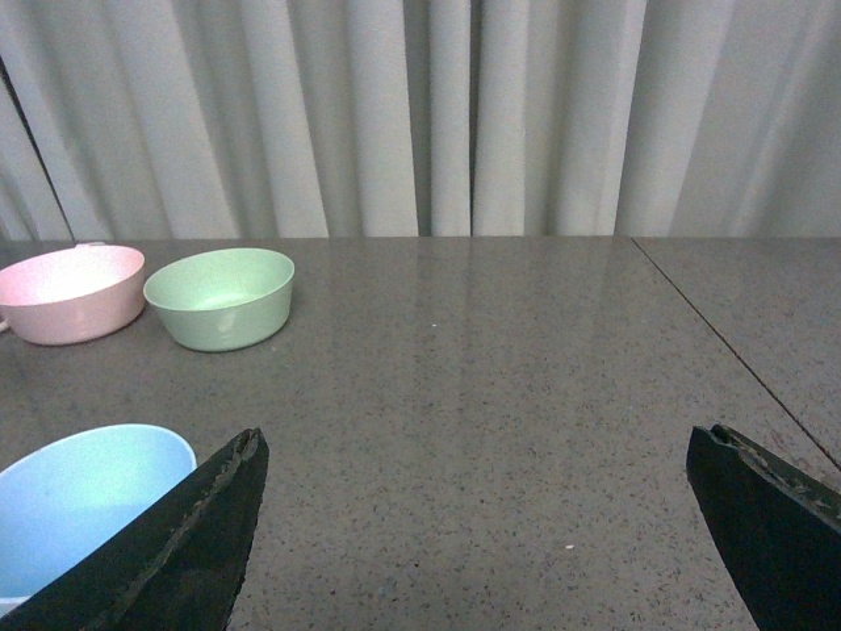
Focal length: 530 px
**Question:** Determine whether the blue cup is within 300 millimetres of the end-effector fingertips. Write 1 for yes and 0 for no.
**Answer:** 1

